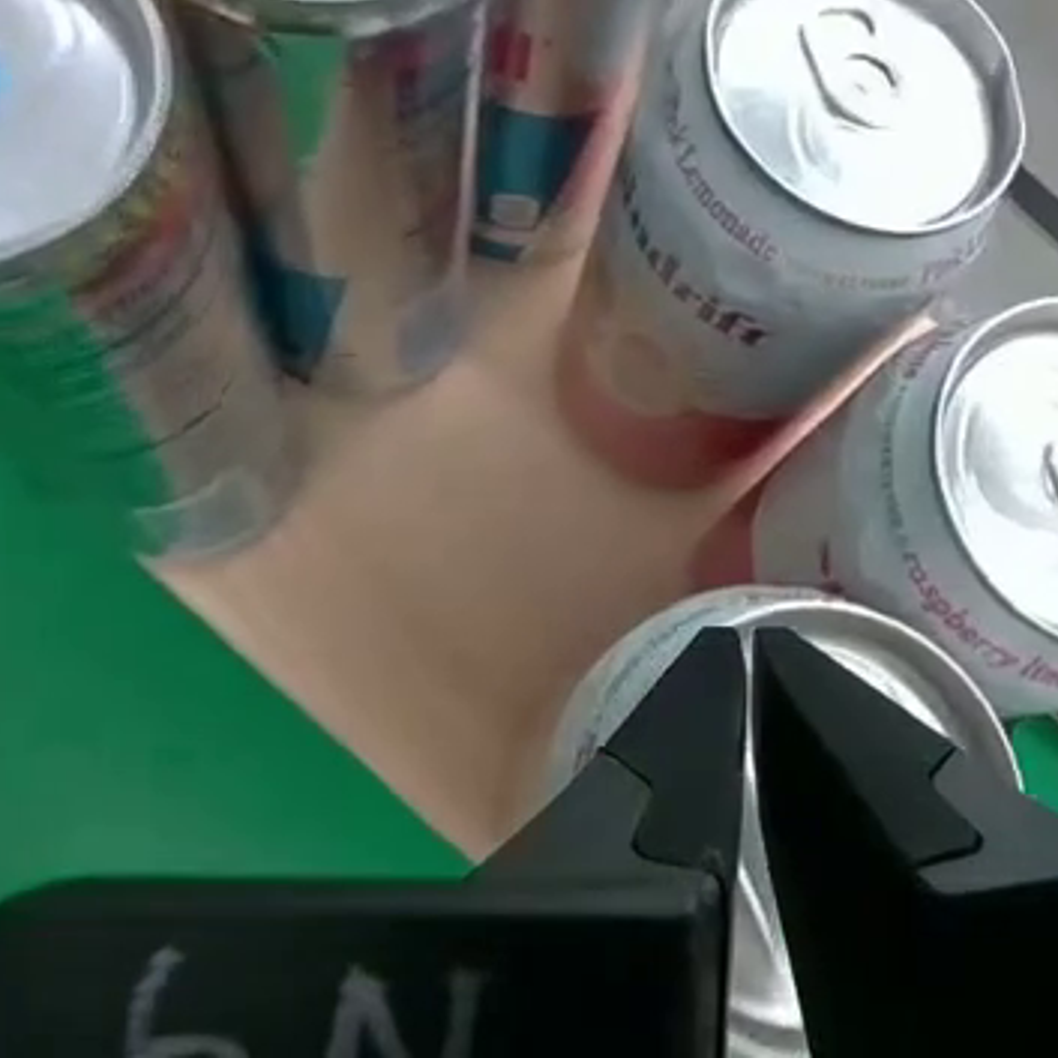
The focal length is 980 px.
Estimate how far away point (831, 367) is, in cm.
18.0
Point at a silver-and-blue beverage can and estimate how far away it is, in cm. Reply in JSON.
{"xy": [334, 58], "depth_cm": 12.9}
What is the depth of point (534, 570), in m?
0.244
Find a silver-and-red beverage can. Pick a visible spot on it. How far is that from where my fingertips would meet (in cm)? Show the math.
Where the fingertips would meet: pixel (767, 678), depth ~ 10.9 cm
Silver-and-red beverage can: pixel (819, 157), depth ~ 14.8 cm
Ahead = object depth - fingertip depth = 14.8 - 10.9 = 3.9 cm
Right of the fingertips ~ 1.2 cm
Down from the fingertips ~ -7.2 cm
Straight-line distance = sqrt(ahead**2 + right**2 + down**2) = sqrt(3.9**2 + 1.2**2 + (-7.2)**2) = 8.3 cm
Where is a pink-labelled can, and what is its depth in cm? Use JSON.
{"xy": [1020, 499], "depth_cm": 13.9}
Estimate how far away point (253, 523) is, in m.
0.219
